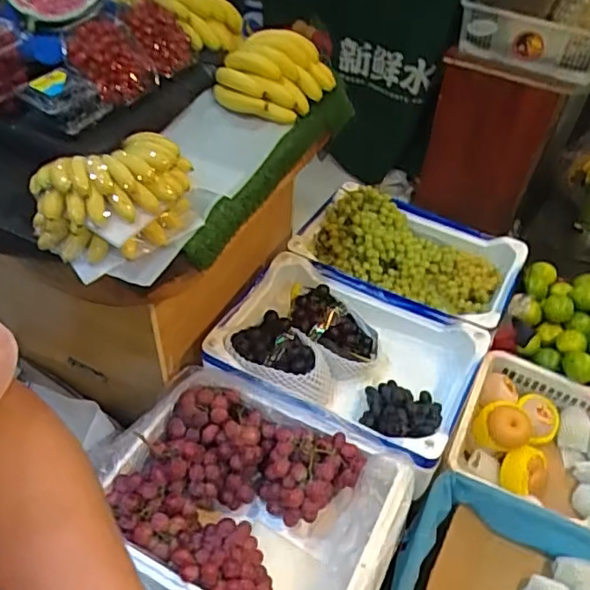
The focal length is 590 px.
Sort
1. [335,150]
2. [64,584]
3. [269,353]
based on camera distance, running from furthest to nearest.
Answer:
1. [335,150]
2. [269,353]
3. [64,584]

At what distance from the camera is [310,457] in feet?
3.661

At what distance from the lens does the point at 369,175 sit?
7.814 feet

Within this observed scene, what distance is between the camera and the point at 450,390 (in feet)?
4.389

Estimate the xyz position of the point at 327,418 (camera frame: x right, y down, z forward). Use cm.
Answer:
(6.3, 24.1, 114.7)

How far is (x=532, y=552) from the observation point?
1204 mm

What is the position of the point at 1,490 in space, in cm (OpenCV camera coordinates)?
(-19.4, 12.9, 38.9)

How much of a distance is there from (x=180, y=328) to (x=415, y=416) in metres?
0.631

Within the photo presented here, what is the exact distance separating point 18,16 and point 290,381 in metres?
0.840

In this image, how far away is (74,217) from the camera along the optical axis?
0.825m

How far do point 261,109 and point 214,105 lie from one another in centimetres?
9.0

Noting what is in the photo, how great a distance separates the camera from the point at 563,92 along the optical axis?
1.762m

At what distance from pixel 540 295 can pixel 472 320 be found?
28.9 cm

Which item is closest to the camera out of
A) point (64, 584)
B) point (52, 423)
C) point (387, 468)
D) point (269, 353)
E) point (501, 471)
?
point (64, 584)

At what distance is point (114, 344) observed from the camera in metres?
1.252

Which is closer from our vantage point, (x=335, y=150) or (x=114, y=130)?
(x=114, y=130)

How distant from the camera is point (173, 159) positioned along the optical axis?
884 millimetres

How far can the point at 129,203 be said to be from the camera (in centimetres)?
83.3

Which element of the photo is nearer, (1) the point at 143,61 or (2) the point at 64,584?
(2) the point at 64,584

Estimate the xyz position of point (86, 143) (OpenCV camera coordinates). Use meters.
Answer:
(-0.335, -0.244, 0.947)

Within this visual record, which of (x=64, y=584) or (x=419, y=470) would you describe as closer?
(x=64, y=584)

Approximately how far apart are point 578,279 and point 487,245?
254 mm

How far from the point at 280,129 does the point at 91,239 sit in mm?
453
